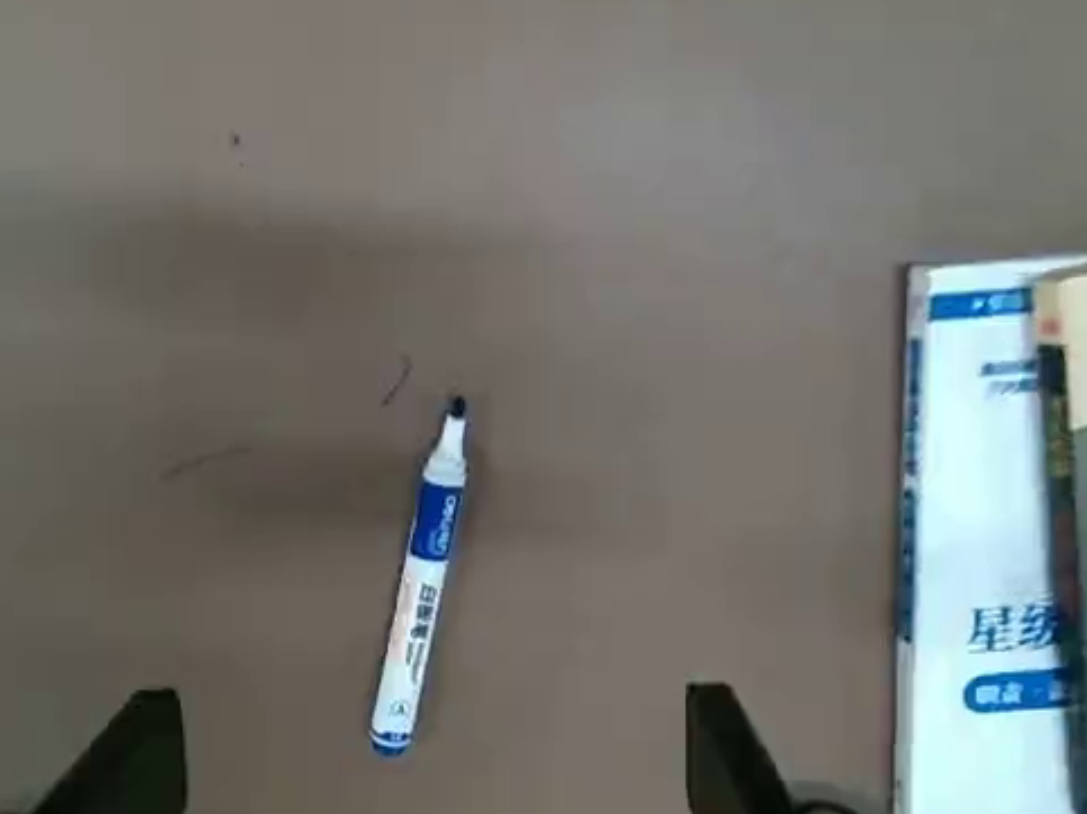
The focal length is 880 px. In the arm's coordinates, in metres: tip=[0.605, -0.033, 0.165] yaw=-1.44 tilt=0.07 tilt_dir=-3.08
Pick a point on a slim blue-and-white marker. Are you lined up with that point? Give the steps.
Slim blue-and-white marker: at (445, 474)
Where the gripper would land: (468, 464)
Error right in the image ≈ -0.007 m
Error up in the image ≈ -0.003 m
Image right, in the arm's axes = (cos(yaw), sin(yaw)) = (cos(-1.44), sin(-1.44)) = (0.130, -0.991)
Image up, in the arm's axes = (-sin(yaw), cos(yaw)) = (0.991, 0.130)
Move = error right × image right + error up × image up = -0.007 × (0.130, -0.991) + (-0.003) × (0.991, 0.130) = (-0.004, 0.007) m
New position = tip + move = (0.605, -0.033) + (-0.004, 0.007) = (0.601, -0.026) m
Length of the move = √((-0.004)² + 0.007²) = 0.008 m
Lined up (within 0.02 m)? 0.008 < 0.02, so yes
